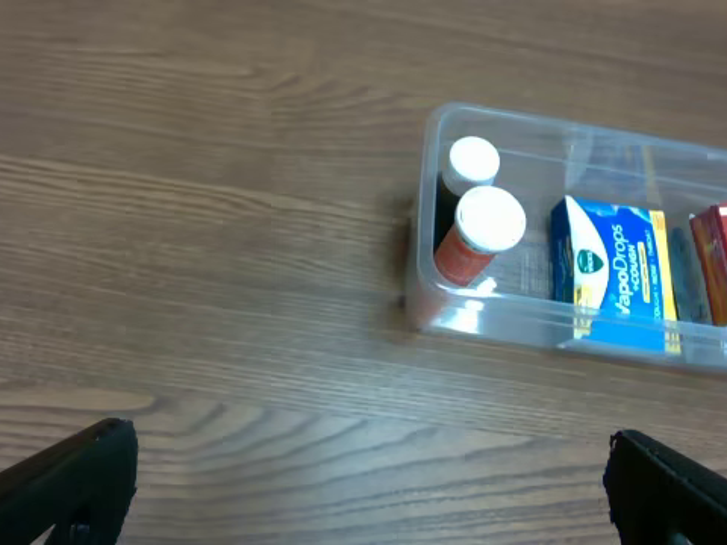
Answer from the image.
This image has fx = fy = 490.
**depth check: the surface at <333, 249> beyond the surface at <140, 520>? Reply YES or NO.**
YES

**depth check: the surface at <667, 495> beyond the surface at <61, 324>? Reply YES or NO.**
NO

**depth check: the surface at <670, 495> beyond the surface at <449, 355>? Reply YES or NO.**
NO

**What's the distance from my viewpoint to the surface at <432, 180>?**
roughly 28.0 cm

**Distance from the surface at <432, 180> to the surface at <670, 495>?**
roughly 22.3 cm

